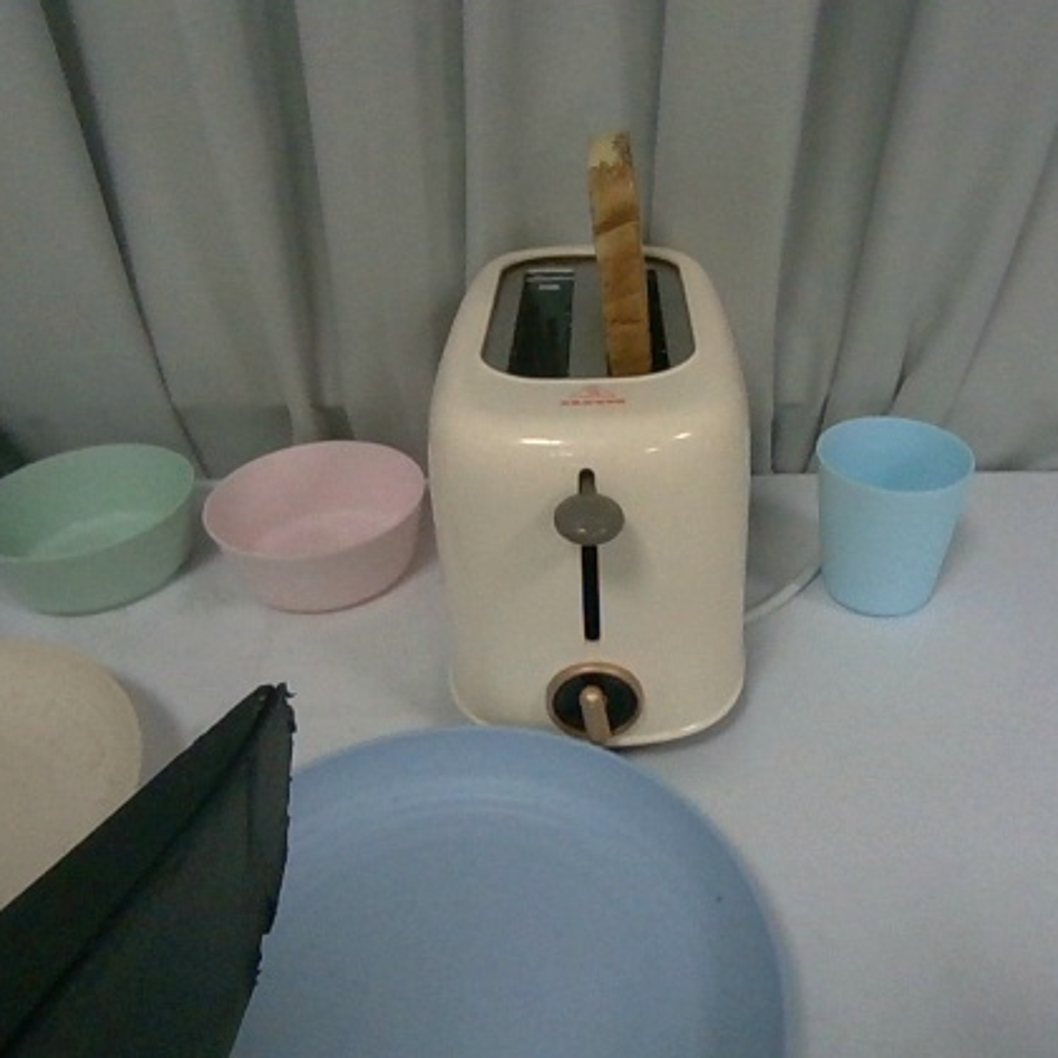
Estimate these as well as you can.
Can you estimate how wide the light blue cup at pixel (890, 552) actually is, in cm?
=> Probably around 6.5 cm.
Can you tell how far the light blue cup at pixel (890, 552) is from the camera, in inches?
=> About 19.1 in from the camera.
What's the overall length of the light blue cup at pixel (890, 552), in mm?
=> Somewhere around 101 mm.
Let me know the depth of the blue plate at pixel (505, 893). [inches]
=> 14.6 in, roughly.
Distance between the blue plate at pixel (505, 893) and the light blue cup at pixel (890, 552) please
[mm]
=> Roughly 241 mm in a straight line.
